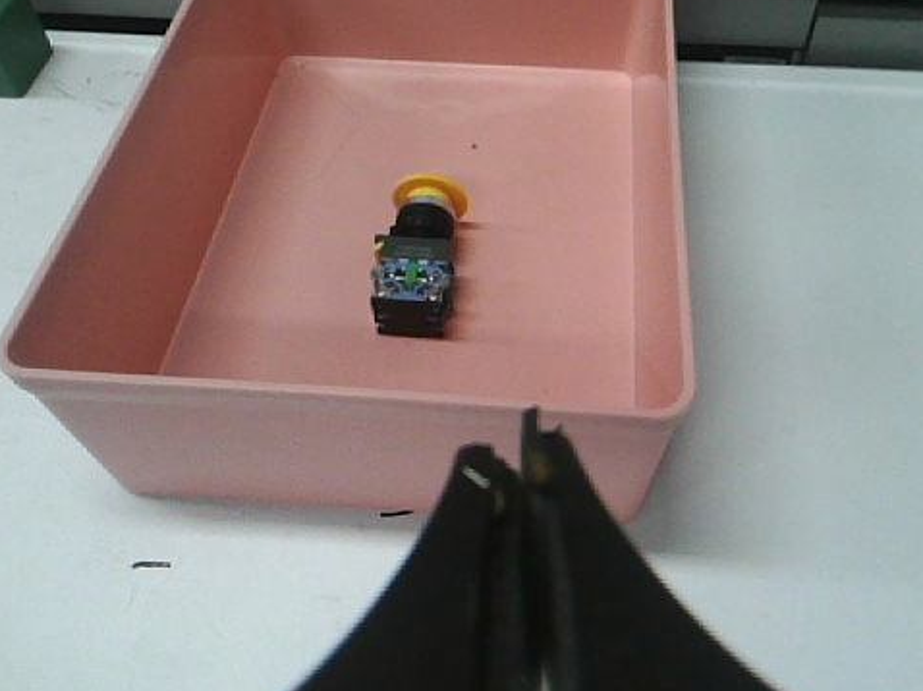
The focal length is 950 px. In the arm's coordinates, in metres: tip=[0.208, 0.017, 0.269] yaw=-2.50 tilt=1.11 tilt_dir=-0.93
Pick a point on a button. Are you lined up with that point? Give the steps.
Button: at (414, 255)
Where the gripper would land if lowered vertically: below the image
Offset right in the image ≈ -0.050 m
Offset up in the image ≈ 0.247 m
Image right, in the arm's axes = (cos(yaw), sin(yaw)) = (cos(-2.50), sin(-2.50)) = (-0.801, -0.598)
Image up, in the arm's axes = (-sin(yaw), cos(yaw)) = (0.598, -0.801)
Move = offset right × image right + offset up × image up = -0.050 × (-0.801, -0.598) + 0.247 × (0.598, -0.801) = (0.188, -0.168) m
New position = tip + move = (0.208, 0.017) + (0.188, -0.168) = (0.396, -0.151) m
Distance to move = √(0.188² + (-0.168)²) = 0.252 m
Lined up (within 0.02 m)? 0.252 ≥ 0.02, so no
